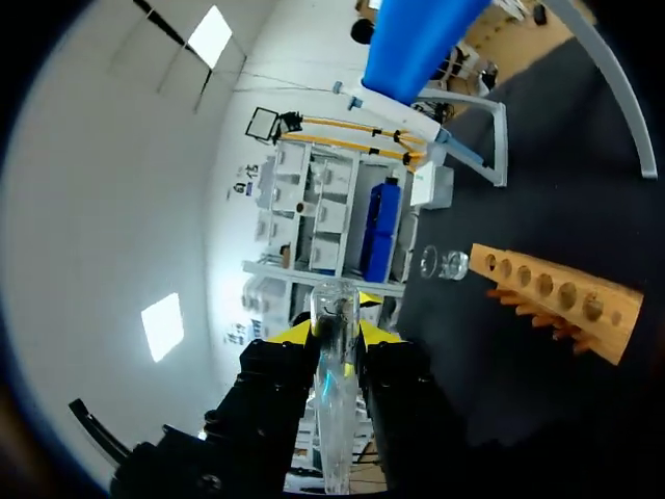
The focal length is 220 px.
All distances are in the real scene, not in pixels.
Distance between point column 287, row 130 and point column 265, row 292 please Around 1.59 meters.
Say the depth of point column 448, row 184. Around 0.47 meters.
i need the depth for point column 287, row 130 1.93 meters, roughly.
Tell me if point column 496, row 346 is nearer to the camera than 0.1 meters. No
Need depth of point column 466, row 360 from the camera. Maybe 0.31 meters.
Farther one, point column 244, row 274 or point column 188, row 120? Point column 244, row 274, by depth.
